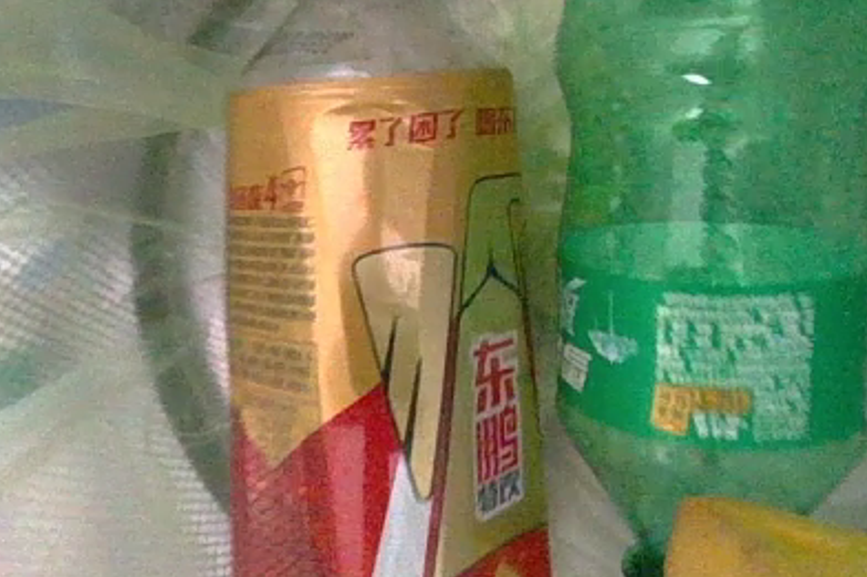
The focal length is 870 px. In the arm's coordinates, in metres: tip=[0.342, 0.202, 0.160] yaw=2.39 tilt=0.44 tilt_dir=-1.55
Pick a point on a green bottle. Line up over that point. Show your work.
Green bottle: pixel (717, 219)
Going straight down, the gripper lands at: (457, 349)
Gap right in the image: about 0.048 m
Gap up in the image: about 0.025 m
Image right, in the arm's axes = (cos(yaw), sin(yaw)) = (cos(2.39), sin(2.39)) = (-0.731, 0.683)
Image up, in the arm's axes = (-sin(yaw), cos(yaw)) = (-0.683, -0.731)
Move = gap right * image right + gap up * image up = 0.048 * (-0.731, 0.683) + 0.025 * (-0.683, -0.731) = (-0.052, 0.015) m
Target = tip + move = (0.342, 0.202) + (-0.052, 0.015) = (0.290, 0.217) m
Distance to move = sqrt((-0.052)^2 + 0.015^2) = 0.054 m
Lined up before moving (within 0.02 m)? 0.054 >= 0.02, so no
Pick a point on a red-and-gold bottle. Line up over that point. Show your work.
Red-and-gold bottle: pixel (385, 418)
Going straight down, the gripper lands at: (457, 349)
Gap right in the image: about -0.012 m
Gap up in the image: about -0.013 m
Image right, in the arm's axes = (cos(yaw), sin(yaw)) = (cos(2.39), sin(2.39)) = (-0.731, 0.683)
Image up, in the arm's axes = (-sin(yaw), cos(yaw)) = (-0.683, -0.731)
Move = gap right * image right + gap up * image up = -0.012 * (-0.731, 0.683) + (-0.013) * (-0.683, -0.731) = (0.018, 0.001) m
Target = tip + move = (0.342, 0.202) + (0.018, 0.001) = (0.360, 0.203) m
Distance to move = sqrt(0.018^2 + 0.001^2) = 0.018 m
Lined up before moving (within 0.02 m)? 0.018 < 0.02, so yes
